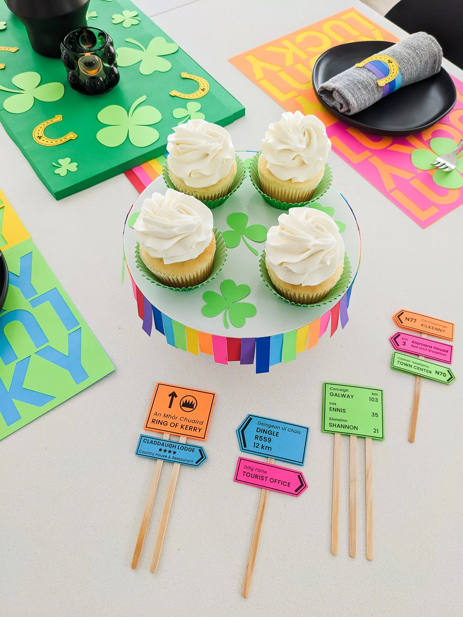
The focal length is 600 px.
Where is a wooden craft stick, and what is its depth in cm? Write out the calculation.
Pixel: (166, 513)
Opposite edges: (152, 572), (183, 436)
Size in pixels = √((183 - 152)² + (572 - 436)²) = 139 px
Real size ≈ 11.8 cm
Depth = focal length · real size / size in pixels = 600 · 11.8 / 139 = 50.9 cm
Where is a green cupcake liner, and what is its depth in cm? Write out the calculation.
Pixel: (213, 274)
Opposite edges: (142, 274), (226, 256)
Size in pixels = √((226 - 142)² + (274 - 256)²) = 86 px
Real size ≈ 7.6 cm
Depth = focal length · real size / size in pixels = 600 · 7.6 / 86 = 53.0 cm
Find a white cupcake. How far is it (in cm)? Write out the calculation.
Pixel: (176, 238)
Opposite edges: (163, 195), (191, 286)
Size in pixels = √((191 - 163)² + (286 - 195)²) = 95 px
Real size ≈ 8.0 cm
Depth = focal length · real size / size in pixels = 600 · 8.0 / 95 = 50.5 cm
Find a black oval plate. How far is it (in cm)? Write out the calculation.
Pixel: (394, 105)
Opposite edges: (314, 65), (444, 115)
Size in pixels = √((444 - 314)² + (115 - 65)²) = 139 px
Real size ≈ 17.7 cm
Depth = focal length · real size / size in pixels = 600 · 17.7 / 139 = 76.4 cm
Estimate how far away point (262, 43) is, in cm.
86.7
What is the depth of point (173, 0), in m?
0.92
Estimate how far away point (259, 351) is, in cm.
51.3
